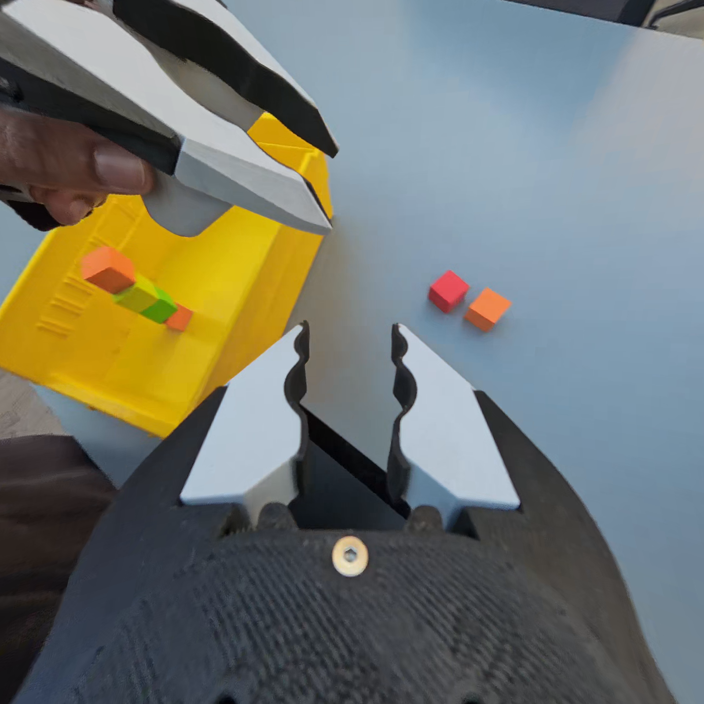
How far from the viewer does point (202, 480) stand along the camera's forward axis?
0.065 meters

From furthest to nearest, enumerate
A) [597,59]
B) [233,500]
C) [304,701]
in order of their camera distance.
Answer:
[597,59] → [233,500] → [304,701]

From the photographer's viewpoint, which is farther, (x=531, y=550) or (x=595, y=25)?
(x=595, y=25)

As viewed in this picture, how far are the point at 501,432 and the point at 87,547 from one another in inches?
3.64

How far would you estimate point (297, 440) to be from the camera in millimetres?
75

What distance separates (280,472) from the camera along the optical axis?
0.068 meters

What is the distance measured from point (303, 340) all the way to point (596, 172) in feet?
1.227

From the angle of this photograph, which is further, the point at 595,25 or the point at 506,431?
the point at 595,25

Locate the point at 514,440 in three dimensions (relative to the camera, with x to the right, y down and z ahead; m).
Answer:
(0.042, 0.023, 0.076)

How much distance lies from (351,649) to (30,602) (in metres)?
0.294

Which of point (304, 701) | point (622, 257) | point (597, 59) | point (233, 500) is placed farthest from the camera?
point (597, 59)

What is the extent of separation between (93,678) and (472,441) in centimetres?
7.6

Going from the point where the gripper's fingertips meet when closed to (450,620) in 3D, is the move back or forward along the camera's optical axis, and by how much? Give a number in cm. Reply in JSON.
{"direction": "back", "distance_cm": 11.0}

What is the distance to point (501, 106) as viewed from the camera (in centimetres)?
34.8

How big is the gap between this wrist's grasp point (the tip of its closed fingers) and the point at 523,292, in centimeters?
21.4

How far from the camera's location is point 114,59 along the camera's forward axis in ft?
0.271

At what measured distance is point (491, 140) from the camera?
0.337m

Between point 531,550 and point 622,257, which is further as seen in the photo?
point 622,257

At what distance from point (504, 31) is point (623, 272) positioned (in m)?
0.359

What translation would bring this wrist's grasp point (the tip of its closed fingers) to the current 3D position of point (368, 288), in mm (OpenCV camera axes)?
(17, -53, 161)

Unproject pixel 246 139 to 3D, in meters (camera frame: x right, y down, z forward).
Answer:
(-0.038, -0.076, 0.106)

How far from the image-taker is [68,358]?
0.299 m

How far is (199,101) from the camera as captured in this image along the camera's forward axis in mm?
134

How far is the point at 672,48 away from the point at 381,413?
1.699 ft

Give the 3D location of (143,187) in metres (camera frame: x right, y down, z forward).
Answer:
(-0.077, -0.061, 0.110)

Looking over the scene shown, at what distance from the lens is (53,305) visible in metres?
0.280

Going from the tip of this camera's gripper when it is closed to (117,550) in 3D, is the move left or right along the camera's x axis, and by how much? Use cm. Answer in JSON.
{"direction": "left", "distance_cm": 4.3}
